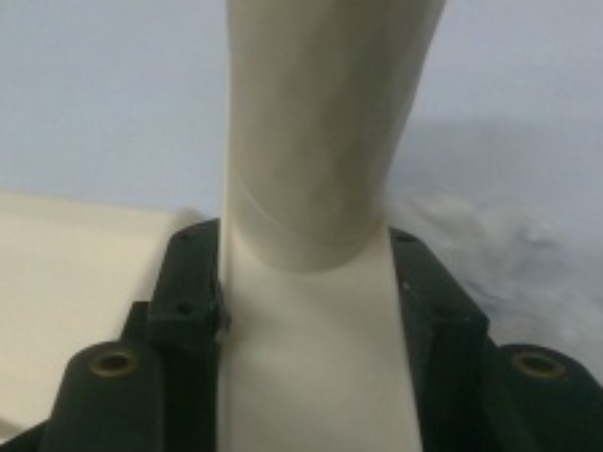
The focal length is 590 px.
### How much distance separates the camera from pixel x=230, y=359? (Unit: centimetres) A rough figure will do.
8 centimetres.

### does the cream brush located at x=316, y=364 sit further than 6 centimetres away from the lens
Yes.

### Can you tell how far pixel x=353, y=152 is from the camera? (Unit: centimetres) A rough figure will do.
7 centimetres.

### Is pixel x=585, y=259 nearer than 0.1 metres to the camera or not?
No.

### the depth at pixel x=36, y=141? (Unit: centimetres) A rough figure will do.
29 centimetres.

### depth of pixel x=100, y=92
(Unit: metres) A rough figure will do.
0.29 metres.

